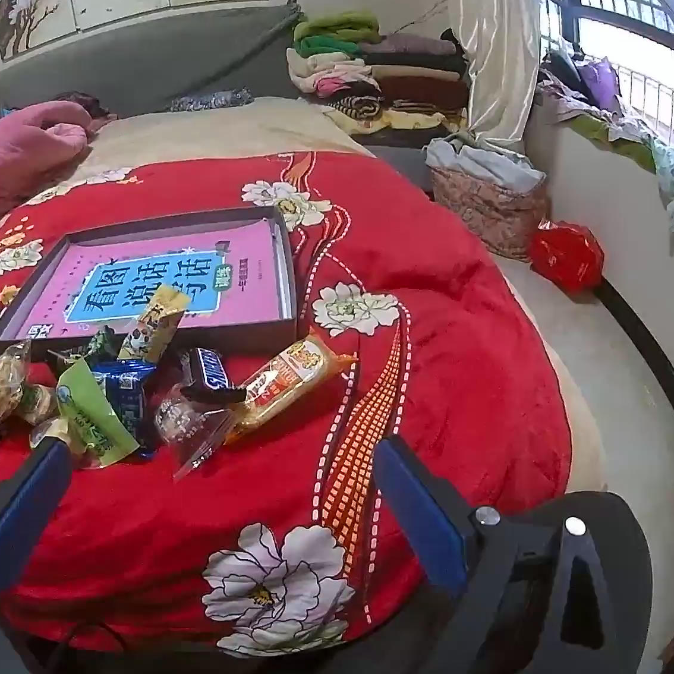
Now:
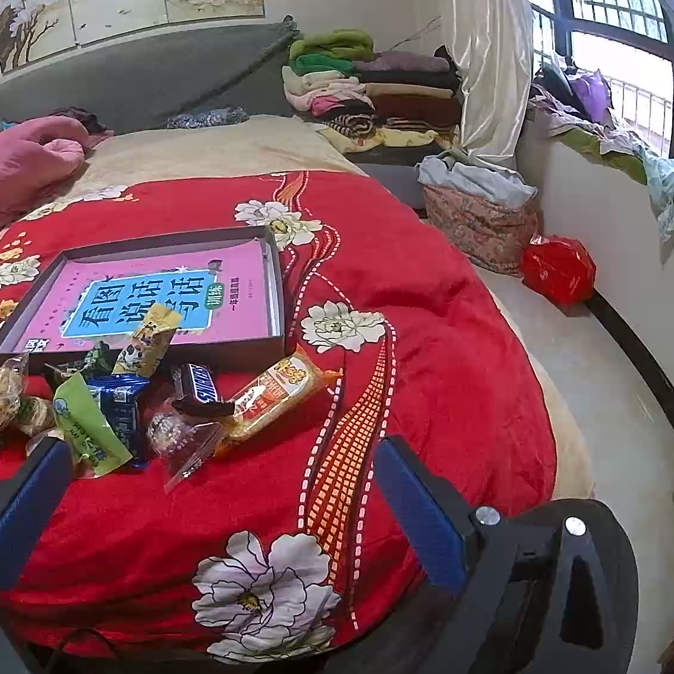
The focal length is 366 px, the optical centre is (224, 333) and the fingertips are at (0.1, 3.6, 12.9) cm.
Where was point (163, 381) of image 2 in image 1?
[171, 367]
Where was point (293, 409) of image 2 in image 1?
[306, 395]
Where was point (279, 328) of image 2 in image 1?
[290, 310]
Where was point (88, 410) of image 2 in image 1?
[93, 398]
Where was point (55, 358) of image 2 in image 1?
[59, 344]
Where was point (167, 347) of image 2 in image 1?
[174, 331]
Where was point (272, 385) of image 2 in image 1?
[284, 370]
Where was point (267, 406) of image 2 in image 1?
[279, 392]
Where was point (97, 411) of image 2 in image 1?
[102, 399]
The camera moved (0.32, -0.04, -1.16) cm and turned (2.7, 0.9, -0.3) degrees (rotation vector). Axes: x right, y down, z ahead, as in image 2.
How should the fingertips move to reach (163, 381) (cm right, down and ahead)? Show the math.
In image 1: (171, 367)
Lens distortion: small
With the camera's turn undone = (171, 367) rotated by (-2.7, -0.9, 0.3) degrees = (165, 384)
Shift in y = 384 − 381 = 3 px, too small to triangulate
Depth ≈ 28.8 cm
Right of the camera = (x − centre x) × depth ÷ focal length = (163 − 224) × 28.8 ÷ 366 = -4.8 cm
Down from the camera = (y − centre y) × depth ÷ focal length = (381 − 333) × 28.8 ÷ 366 = 3.8 cm
Offset = (right, down, depth) − fingertips = (-4.8, 3.8, 28.8) − (0.1, 3.6, 12.9) = (-4.9, 0.2, 15.9) cm
Between the fingers? no
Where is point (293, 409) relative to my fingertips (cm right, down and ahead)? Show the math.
In image 1: (306, 395)
Lens distortion: small
With the camera's turn undone = (306, 395) rotated by (-2.7, -0.9, 0.3) degrees = (300, 413)
Shift in x = 300 − 293 = 7 px, too small to triangulate
Depth ≈ 26.7 cm
Right of the camera ≈ 5.1 cm
Down from the camera ≈ 5.7 cm
Offset = (right, down, depth) − fingertips = (5.1, 5.7, 26.7) − (0.1, 3.6, 12.9) = (5.0, 2.1, 13.8) cm
Between the fingers? no
